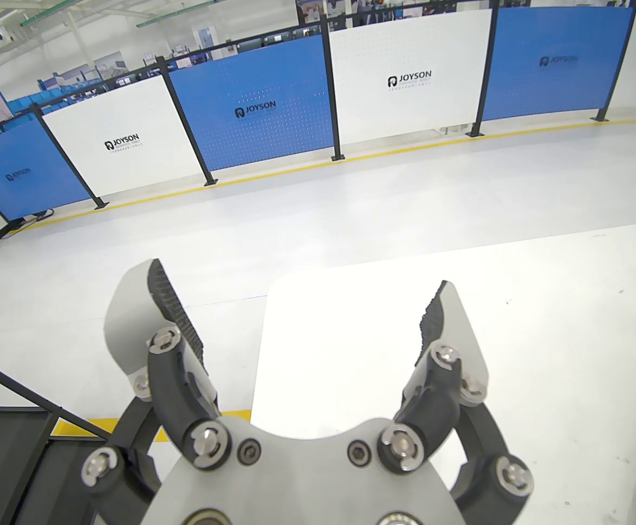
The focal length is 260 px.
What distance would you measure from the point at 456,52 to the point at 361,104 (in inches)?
36.61

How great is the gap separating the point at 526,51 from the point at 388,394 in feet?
11.289

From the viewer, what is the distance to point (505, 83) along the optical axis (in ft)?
8.227

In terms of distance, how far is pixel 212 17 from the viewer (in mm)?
3483

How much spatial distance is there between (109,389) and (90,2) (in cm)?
491.0

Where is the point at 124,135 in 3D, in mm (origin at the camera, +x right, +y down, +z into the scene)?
(-1967, -1297, 2488)

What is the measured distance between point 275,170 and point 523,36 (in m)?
2.581

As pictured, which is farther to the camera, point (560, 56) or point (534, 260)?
point (560, 56)

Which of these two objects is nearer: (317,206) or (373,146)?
(317,206)

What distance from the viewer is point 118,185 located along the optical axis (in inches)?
109.66

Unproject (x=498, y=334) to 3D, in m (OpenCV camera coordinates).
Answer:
(0.251, 0.100, 0.361)

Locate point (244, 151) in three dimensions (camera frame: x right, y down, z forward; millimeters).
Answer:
(-782, -1188, 2747)

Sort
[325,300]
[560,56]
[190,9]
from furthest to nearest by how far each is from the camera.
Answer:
[190,9]
[560,56]
[325,300]

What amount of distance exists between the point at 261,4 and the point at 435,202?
395.7cm

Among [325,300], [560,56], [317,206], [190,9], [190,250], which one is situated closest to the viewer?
[325,300]

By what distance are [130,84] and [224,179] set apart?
116.8 cm

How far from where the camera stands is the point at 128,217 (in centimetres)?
248.5

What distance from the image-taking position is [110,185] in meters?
2.762

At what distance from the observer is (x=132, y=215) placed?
2511mm

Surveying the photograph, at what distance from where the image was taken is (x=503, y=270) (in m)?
0.448

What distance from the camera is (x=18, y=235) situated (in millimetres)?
2558

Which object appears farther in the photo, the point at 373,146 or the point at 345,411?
the point at 373,146

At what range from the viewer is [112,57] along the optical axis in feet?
10.925
